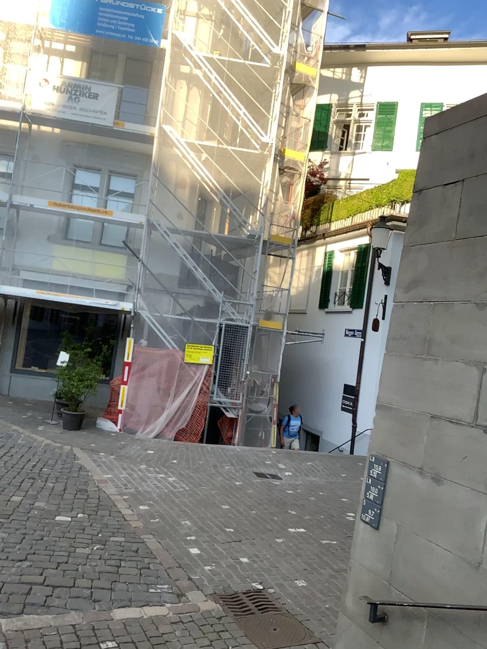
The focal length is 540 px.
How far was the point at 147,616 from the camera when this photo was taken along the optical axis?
13.6ft

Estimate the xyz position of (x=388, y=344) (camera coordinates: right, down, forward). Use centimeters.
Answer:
(79, 15, 295)

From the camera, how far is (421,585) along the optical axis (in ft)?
8.09

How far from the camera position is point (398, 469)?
272cm

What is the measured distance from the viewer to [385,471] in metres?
2.81

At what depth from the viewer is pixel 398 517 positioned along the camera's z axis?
2662 millimetres

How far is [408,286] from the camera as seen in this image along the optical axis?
9.53 ft

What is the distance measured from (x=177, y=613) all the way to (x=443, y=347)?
3.11 meters

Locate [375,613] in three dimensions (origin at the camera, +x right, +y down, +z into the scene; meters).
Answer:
(0.66, 1.48, 2.71)

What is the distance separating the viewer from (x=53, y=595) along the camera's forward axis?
4.23 meters

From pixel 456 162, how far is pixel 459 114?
0.88ft

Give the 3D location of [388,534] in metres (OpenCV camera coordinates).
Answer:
(0.73, 1.09, 2.71)

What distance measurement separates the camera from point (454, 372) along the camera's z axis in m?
2.52

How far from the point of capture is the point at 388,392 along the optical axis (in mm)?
2893
